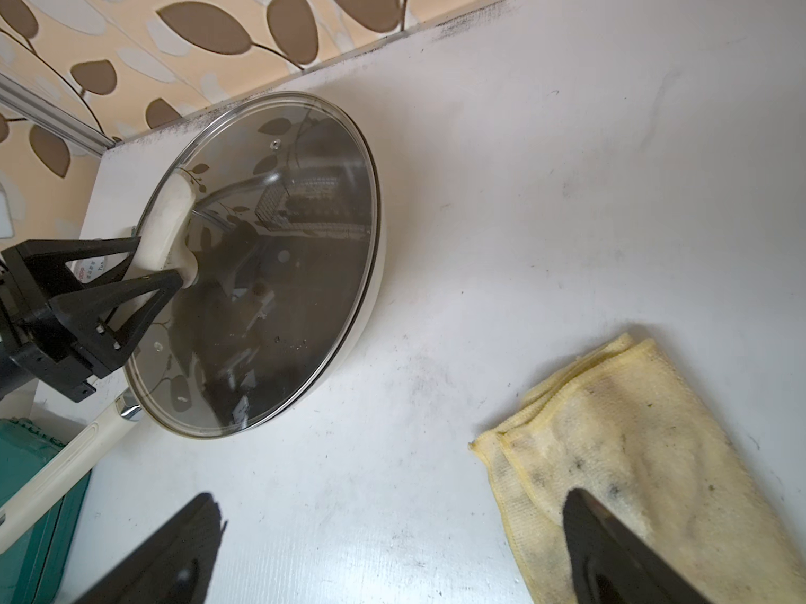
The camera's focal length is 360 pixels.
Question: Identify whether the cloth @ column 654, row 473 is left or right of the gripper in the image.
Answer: Right.

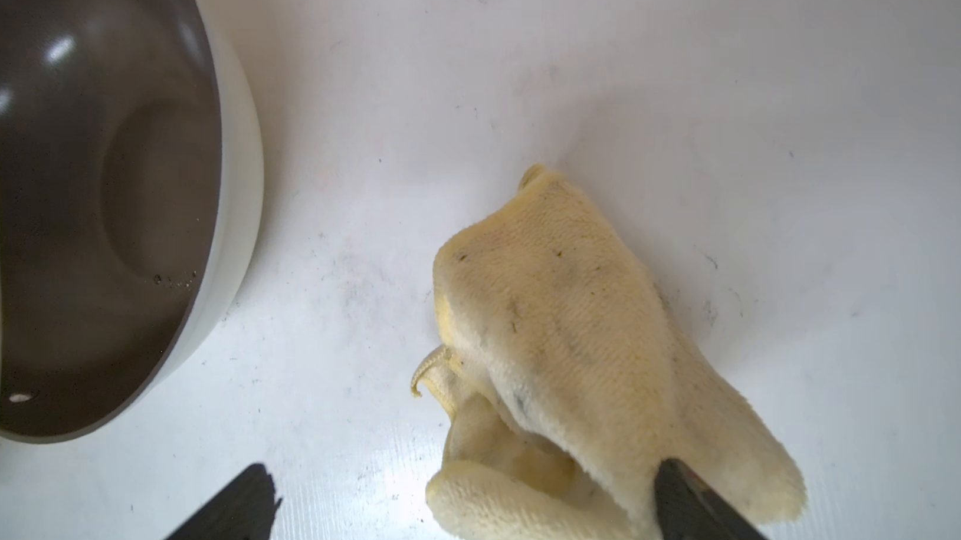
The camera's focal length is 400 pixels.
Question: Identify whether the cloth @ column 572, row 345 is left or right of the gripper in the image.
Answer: Right.

